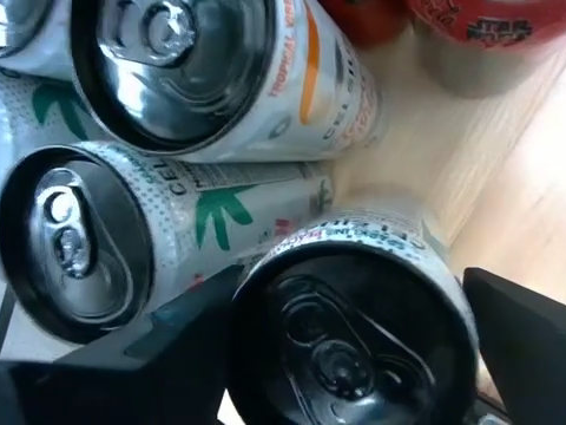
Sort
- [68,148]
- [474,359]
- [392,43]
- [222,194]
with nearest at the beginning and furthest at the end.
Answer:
[474,359]
[68,148]
[222,194]
[392,43]

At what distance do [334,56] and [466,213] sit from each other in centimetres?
14.1

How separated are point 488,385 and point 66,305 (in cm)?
26.8

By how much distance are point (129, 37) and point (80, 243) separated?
0.052 meters

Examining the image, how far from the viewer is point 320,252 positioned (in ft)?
0.260

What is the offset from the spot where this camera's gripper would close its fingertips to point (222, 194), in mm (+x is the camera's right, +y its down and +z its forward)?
(-39, -26, 12)

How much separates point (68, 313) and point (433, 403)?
96 millimetres

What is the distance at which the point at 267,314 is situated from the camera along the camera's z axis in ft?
0.281

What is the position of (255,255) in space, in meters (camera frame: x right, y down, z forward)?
(-0.009, 0.015, 0.135)

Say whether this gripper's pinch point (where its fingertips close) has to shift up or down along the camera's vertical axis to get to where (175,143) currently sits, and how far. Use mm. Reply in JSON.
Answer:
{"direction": "up", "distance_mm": 36}

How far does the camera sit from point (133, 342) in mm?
65

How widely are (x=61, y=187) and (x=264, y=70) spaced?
0.205 feet

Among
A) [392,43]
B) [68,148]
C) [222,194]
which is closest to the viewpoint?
[68,148]

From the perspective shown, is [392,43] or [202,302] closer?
[202,302]

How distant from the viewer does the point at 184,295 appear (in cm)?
8.6

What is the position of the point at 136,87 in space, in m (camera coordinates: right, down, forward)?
(-0.033, -0.028, 0.091)

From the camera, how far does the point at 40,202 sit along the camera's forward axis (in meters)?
0.108

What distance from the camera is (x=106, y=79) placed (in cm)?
9.3

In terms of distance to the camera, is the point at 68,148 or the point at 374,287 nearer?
the point at 374,287

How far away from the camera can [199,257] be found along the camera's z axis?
107 millimetres

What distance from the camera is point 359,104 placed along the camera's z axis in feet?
0.468

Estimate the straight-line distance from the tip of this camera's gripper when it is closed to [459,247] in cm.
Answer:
17.4

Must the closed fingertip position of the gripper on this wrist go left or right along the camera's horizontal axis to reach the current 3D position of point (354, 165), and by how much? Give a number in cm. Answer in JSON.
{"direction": "right", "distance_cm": 2.2}

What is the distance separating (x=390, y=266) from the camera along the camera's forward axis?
3.00 inches

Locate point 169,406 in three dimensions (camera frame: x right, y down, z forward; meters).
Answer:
(-0.019, 0.033, 0.066)

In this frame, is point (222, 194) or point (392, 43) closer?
point (222, 194)

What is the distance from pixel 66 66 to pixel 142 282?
2.61 inches
